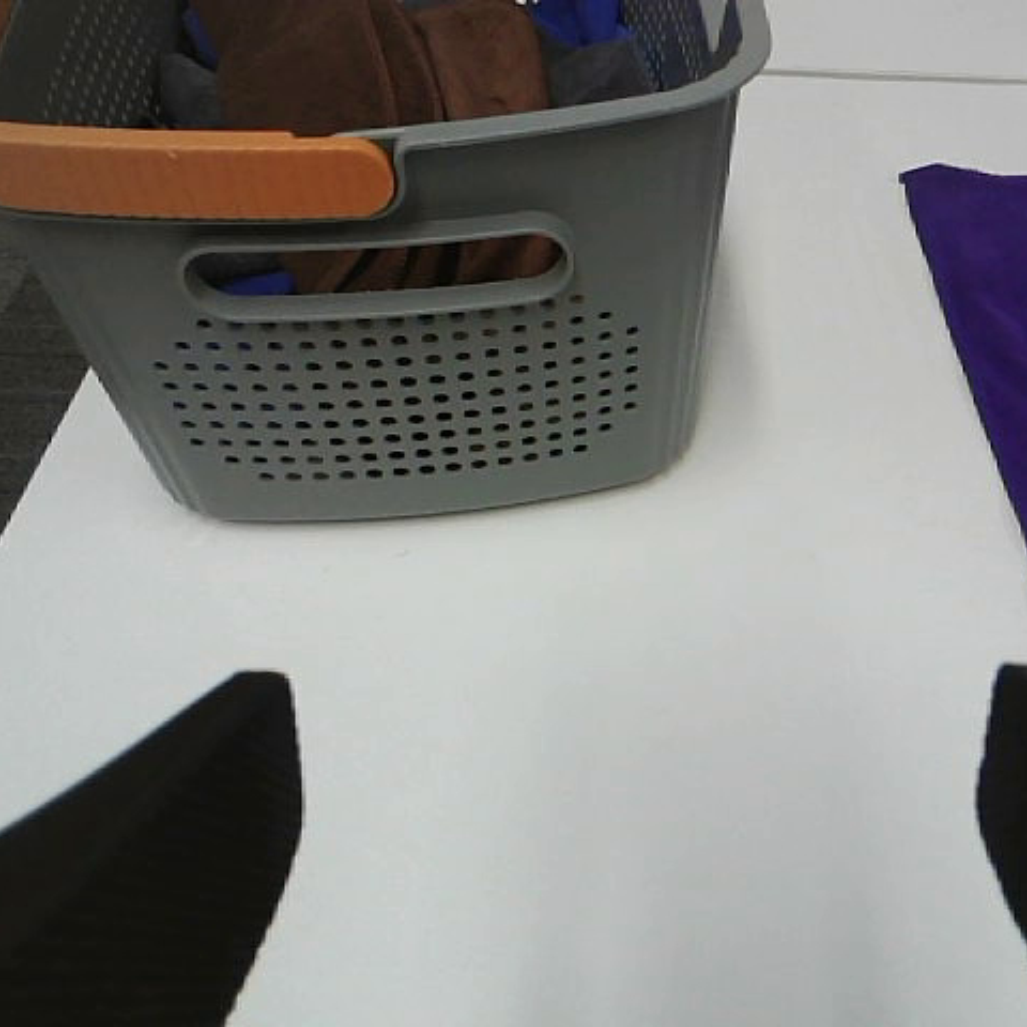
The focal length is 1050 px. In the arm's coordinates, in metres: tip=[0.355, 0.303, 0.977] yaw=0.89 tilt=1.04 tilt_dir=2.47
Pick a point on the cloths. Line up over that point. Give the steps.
Cloths: at (366, 65)
Spot straight below the gripper: below the image
Gap right in the image ≈ -0.121 m
Gap up in the image ≈ 0.385 m
Image right, in the arm's axes = (cos(yaw), sin(yaw)) = (cos(0.89), sin(0.89)) = (0.629, 0.777)
Image up, in the arm's axes = (-sin(yaw), cos(yaw)) = (-0.777, 0.629)
Move = gap right * image right + gap up * image up = -0.121 * (0.629, 0.777) + 0.385 * (-0.777, 0.629) = (-0.375, 0.148) m
Target = tip + move = (0.355, 0.303) + (-0.375, 0.148) = (-0.020, 0.451) m
Distance to move = sqrt((-0.375)^2 + 0.148^2) = 0.403 m
Already lined up (within 0.02 m)? 0.403 >= 0.02, so no
